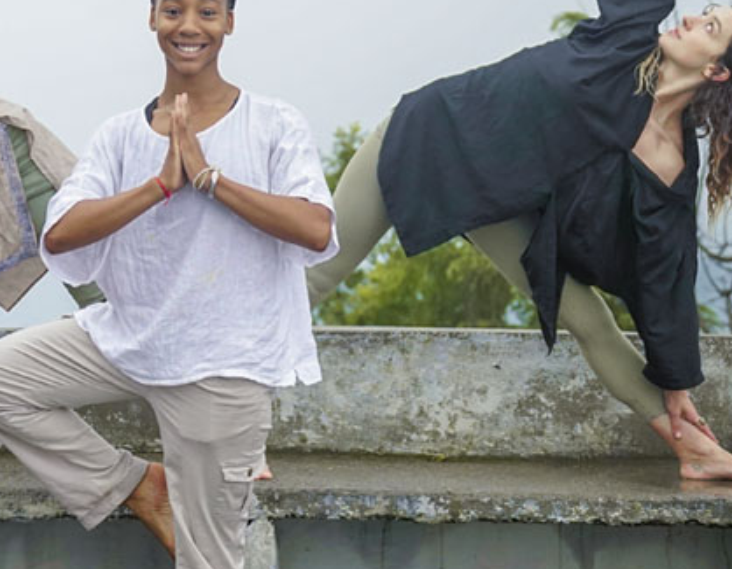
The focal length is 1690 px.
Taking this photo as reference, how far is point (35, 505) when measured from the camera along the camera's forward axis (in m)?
4.43

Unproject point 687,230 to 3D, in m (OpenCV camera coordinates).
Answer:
(0.88, -0.15, 4.77)

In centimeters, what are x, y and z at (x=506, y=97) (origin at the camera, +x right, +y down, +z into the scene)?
(38, -51, 467)

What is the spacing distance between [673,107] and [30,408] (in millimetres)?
1919

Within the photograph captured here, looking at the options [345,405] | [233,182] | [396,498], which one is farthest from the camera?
[345,405]

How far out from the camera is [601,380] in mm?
5109

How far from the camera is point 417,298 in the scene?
13219 mm

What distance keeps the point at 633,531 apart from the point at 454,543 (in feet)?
1.81

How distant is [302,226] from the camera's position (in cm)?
370

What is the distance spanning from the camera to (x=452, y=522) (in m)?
4.64

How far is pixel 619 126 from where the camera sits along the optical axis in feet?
15.2

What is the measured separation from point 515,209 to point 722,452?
3.04ft

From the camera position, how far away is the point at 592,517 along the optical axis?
4598mm

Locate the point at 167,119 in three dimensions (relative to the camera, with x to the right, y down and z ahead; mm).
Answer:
(-459, -381, 3891)

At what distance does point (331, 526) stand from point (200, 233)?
1740 mm

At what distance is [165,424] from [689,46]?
179 cm

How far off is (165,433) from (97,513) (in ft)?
1.39

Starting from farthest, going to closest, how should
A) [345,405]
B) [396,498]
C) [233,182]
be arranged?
[345,405] → [396,498] → [233,182]

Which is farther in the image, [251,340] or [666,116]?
[666,116]

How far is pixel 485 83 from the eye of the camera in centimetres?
471

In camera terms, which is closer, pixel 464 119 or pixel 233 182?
pixel 233 182

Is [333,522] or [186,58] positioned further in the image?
[333,522]

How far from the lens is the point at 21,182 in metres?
4.66
